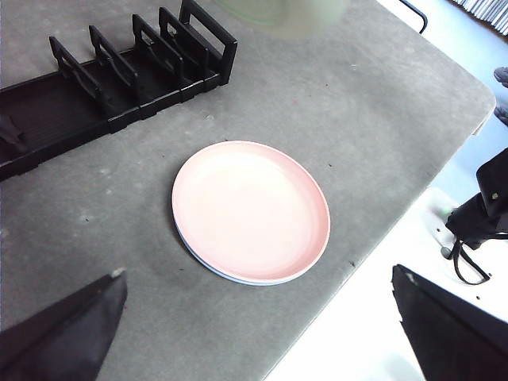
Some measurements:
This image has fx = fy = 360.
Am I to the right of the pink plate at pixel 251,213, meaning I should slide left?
yes
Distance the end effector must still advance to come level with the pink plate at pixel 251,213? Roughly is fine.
32cm
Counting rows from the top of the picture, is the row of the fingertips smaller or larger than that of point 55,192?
larger
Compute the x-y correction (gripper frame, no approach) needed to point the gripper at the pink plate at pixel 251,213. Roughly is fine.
left 1cm / down 12cm
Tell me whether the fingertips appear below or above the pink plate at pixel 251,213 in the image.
below
